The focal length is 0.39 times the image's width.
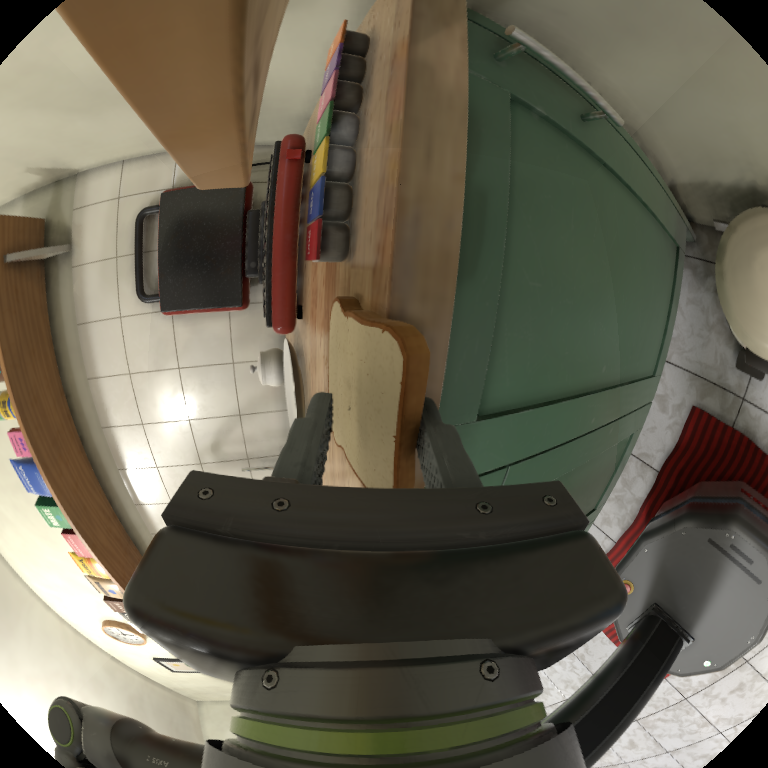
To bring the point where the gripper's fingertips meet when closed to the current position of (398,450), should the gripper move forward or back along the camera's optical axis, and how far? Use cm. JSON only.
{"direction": "back", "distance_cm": 2.7}

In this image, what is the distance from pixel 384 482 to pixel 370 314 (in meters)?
0.088

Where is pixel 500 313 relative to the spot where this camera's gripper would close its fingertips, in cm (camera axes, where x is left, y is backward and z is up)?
(-10.5, -7.5, 7.5)

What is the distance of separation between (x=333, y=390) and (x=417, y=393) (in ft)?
0.333

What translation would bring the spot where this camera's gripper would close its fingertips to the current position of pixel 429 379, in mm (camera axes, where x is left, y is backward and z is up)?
(-32, -10, 17)

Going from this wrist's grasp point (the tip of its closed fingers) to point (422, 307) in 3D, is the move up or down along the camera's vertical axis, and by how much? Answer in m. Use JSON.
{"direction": "up", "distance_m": 0.055}

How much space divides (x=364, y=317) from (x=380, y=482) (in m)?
0.087

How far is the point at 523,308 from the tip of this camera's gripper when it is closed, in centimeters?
17.7

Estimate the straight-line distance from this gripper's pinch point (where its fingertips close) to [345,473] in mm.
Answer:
125

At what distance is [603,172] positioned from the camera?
0.744 feet

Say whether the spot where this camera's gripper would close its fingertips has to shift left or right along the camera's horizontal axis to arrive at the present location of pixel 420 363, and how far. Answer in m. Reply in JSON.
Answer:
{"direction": "right", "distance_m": 0.021}

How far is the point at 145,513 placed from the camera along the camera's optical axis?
727 millimetres

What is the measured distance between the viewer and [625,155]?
0.727ft

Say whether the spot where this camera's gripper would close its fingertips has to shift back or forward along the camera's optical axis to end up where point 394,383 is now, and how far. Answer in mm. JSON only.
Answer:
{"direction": "back", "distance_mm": 34}

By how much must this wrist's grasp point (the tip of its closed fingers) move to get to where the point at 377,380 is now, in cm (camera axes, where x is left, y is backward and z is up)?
(-0.3, 2.3, 1.6)

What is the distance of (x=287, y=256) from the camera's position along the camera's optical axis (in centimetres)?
36.5

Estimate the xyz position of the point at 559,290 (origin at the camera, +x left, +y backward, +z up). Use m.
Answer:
(-0.178, -0.259, 0.095)

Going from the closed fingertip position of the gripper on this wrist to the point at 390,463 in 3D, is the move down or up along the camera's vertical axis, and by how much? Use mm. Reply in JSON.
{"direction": "down", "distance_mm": 24}

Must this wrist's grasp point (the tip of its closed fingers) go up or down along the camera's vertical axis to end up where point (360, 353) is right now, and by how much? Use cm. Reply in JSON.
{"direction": "up", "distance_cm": 3.0}

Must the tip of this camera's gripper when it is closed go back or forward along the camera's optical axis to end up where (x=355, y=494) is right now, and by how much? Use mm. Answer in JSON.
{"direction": "back", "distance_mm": 91}
